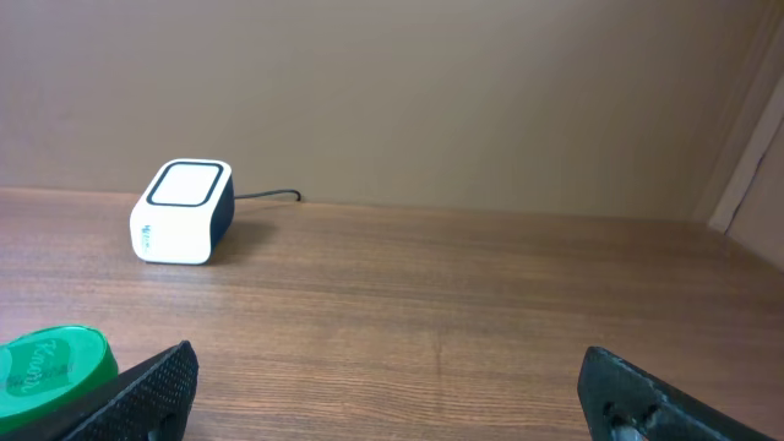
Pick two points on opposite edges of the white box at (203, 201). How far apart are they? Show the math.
Actual span ~ 11.6 cm
Opposite edges: (175, 159), (224, 234)
Span in pixels = sqrt((224 - 175)**2 + (234 - 159)**2) = 90 px
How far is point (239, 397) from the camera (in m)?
0.30
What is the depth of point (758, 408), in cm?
32.0
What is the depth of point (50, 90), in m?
0.56
